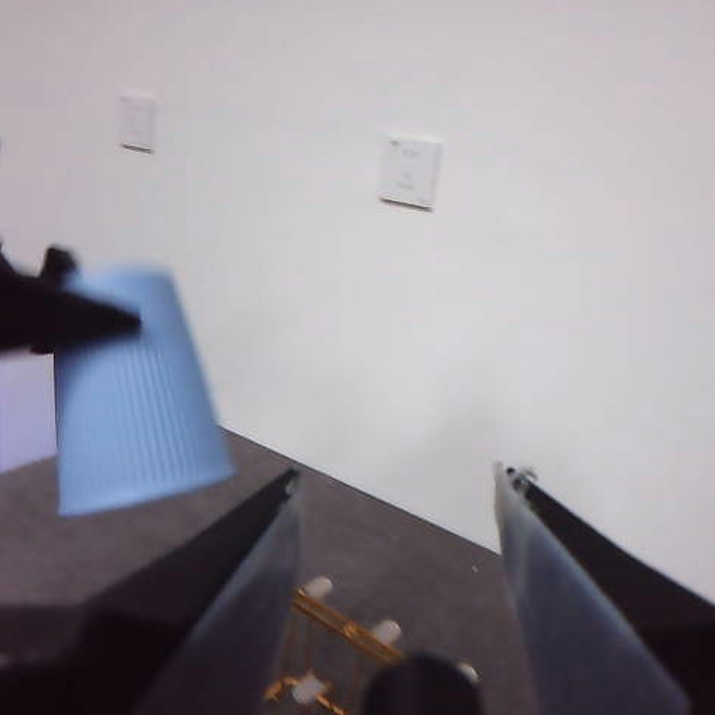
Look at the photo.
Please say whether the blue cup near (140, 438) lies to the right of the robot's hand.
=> no
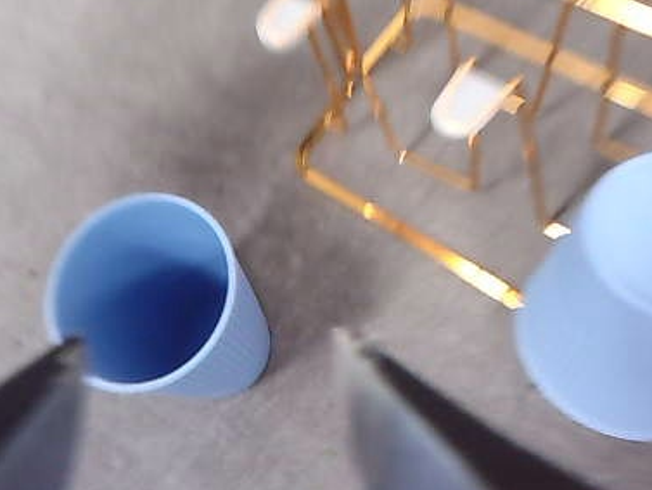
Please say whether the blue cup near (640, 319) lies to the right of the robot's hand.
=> yes
